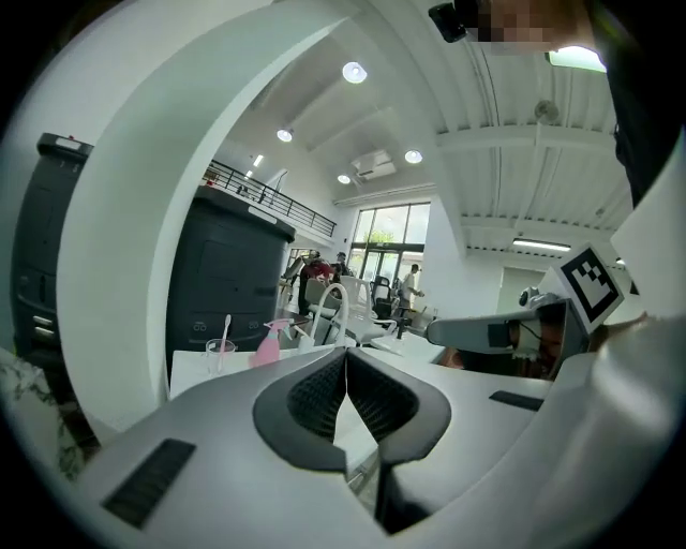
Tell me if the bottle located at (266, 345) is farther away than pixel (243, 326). nope
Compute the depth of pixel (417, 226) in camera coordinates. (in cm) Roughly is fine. 547 centimetres
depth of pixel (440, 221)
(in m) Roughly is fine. 4.76 metres
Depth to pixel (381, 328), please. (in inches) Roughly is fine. 59 inches
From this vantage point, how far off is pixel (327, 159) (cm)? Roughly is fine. 586 centimetres
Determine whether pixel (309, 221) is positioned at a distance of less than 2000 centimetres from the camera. yep
